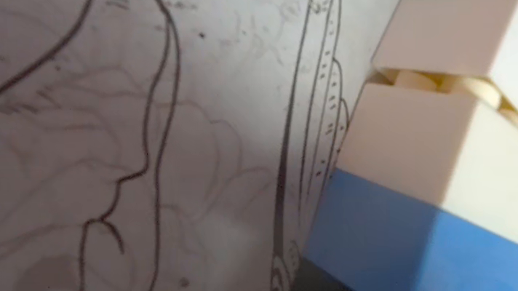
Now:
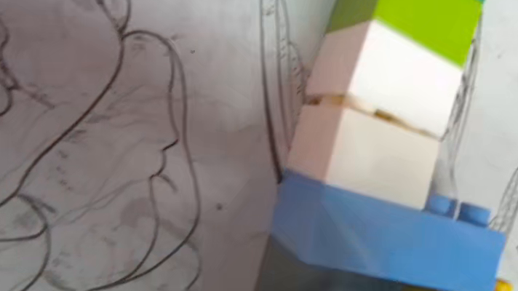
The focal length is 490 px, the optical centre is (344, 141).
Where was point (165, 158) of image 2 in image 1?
[119, 195]
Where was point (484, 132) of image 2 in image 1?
hidden
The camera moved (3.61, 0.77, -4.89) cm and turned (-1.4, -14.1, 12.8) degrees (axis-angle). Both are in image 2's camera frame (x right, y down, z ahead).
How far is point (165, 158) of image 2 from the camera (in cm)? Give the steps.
In image 1: (119, 195)
Lens distortion: small
Without the rotation = (119, 195) rotated by (1.4, 14.1, -12.8) degrees = (267, 211)
Parallax in x = 267 - 165 = 102 px
Pixels from centre = 267 - 344 = -77 px
Depth = (focal length · move right - pixels from centre · move ahead) / parallax = (490 · 3.61 - (-77) · (-4.89)) / 102 = (1768.9 - 376.53) / 102 = 1392.37 / 102 = 13.7 cm
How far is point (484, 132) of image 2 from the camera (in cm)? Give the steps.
In image 1: hidden, so can't triangulate
Depth by eye ≈ 18.4 cm
